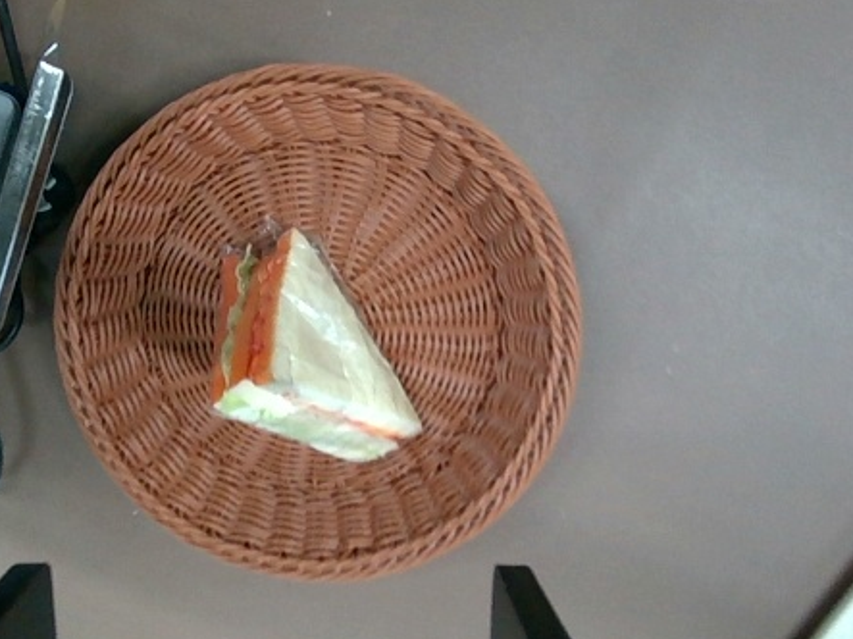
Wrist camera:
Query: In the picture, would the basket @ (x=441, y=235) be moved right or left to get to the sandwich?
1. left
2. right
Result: 1.
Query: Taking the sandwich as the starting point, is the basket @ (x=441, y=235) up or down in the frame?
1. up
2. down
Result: 1.
